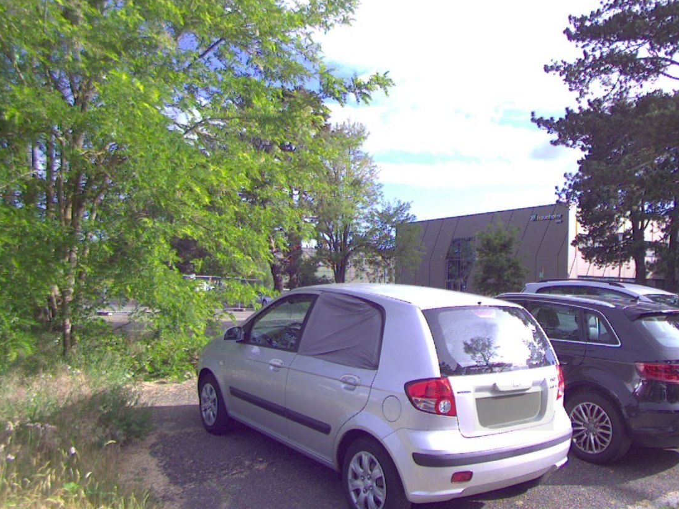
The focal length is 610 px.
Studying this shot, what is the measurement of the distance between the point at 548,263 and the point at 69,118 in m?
60.0

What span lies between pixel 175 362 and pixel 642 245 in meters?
41.9

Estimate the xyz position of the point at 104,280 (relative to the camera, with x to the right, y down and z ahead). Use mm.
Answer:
(-2883, 309, 7573)

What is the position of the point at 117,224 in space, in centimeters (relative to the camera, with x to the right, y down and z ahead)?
(-235, -30, 655)

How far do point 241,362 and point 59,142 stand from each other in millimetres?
4119

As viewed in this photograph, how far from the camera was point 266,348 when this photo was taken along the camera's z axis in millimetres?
4967

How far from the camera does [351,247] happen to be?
149 ft

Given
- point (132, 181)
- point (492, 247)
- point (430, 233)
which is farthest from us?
point (430, 233)

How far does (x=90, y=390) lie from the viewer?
5.75m

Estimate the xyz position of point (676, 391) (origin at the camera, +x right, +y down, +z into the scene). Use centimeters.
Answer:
(278, 109, 494)

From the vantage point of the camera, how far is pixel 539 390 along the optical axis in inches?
160

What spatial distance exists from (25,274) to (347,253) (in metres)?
43.5

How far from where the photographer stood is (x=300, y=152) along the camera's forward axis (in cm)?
957

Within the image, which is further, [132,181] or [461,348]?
[132,181]

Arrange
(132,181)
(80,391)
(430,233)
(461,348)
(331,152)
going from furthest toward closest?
(430,233) → (331,152) → (132,181) → (80,391) → (461,348)

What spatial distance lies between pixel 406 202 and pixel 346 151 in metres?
37.4

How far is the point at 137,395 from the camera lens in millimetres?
7250

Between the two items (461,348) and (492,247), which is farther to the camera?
(492,247)

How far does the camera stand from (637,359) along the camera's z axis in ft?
17.0

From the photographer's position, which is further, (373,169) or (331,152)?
(373,169)

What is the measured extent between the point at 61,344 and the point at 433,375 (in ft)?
21.7

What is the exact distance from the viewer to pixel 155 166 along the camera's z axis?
19.8 feet

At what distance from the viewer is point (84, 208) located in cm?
850
